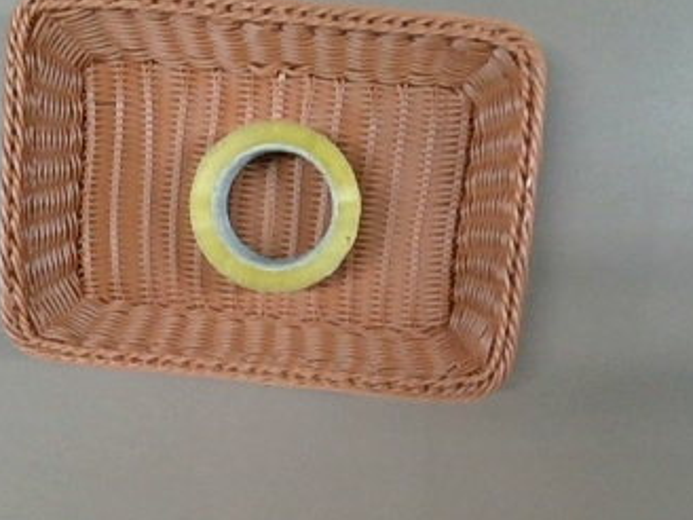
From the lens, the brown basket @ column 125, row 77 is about 58 cm away.
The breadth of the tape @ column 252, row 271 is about 11 cm.
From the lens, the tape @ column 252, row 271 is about 56 cm away.
